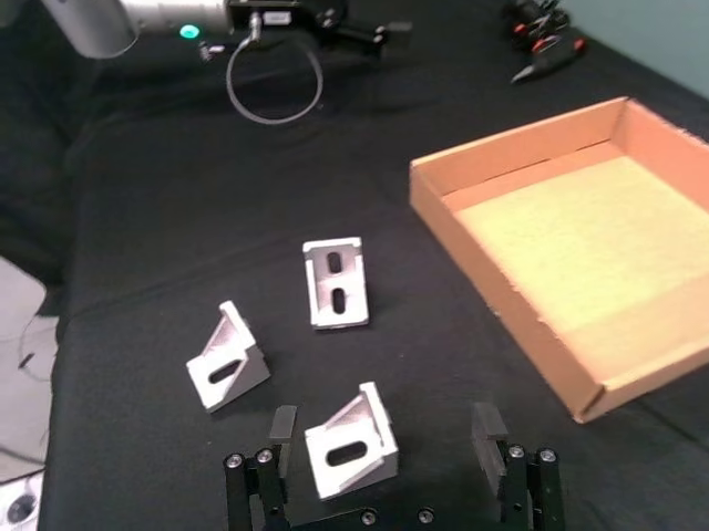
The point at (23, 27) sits 751 millimetres from the camera.
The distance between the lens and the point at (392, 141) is 412 millimetres.
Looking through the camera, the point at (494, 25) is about 567 millimetres away.
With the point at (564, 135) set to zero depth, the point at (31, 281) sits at 819 millimetres.
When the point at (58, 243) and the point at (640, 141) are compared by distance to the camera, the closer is the point at (640, 141).
